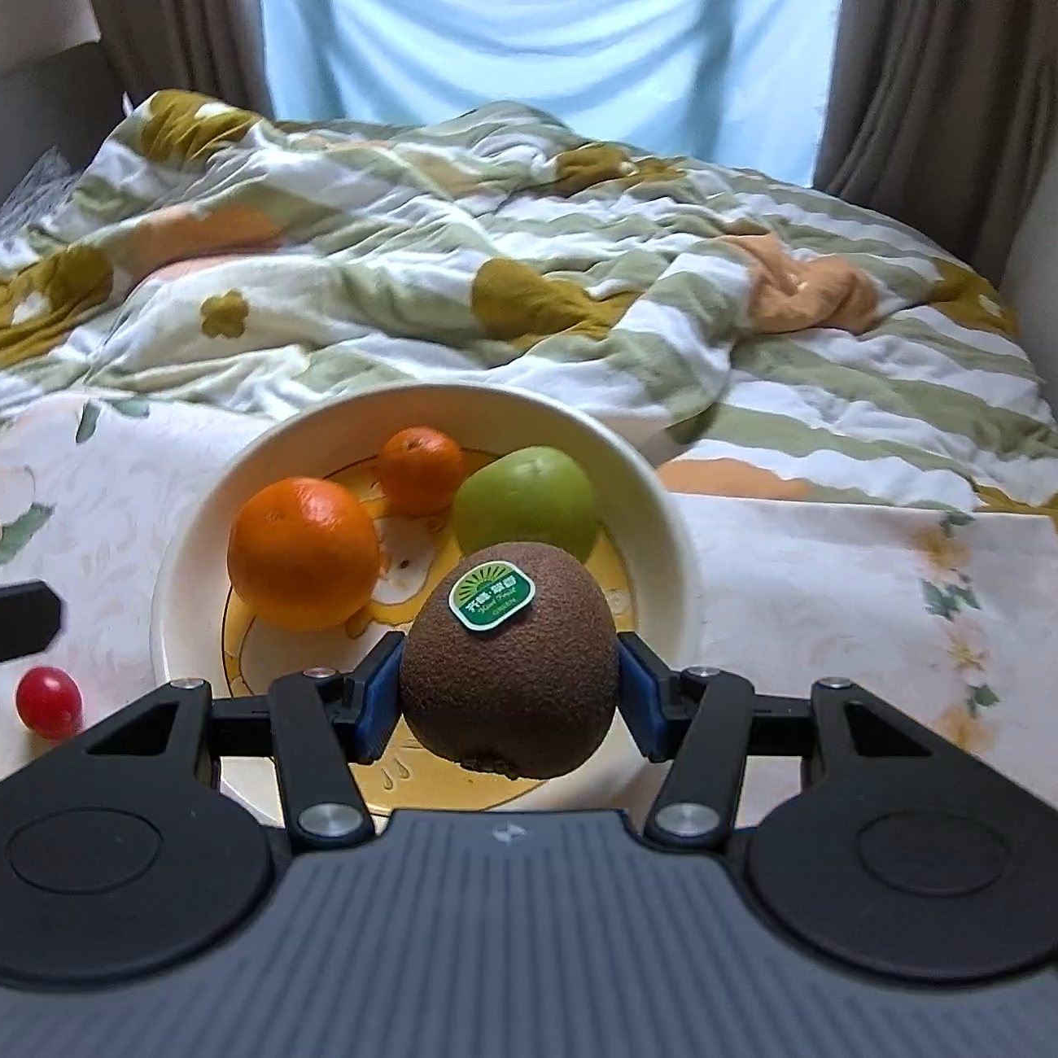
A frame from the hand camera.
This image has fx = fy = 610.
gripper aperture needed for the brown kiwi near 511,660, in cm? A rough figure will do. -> 4 centimetres.
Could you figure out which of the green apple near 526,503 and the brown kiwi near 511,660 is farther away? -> The green apple.
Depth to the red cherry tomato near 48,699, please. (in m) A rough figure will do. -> 0.18 metres.
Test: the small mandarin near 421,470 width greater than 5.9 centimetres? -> No.
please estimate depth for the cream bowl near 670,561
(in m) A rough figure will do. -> 0.20 metres.
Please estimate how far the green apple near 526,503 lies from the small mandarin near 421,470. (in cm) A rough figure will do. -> 5 centimetres.
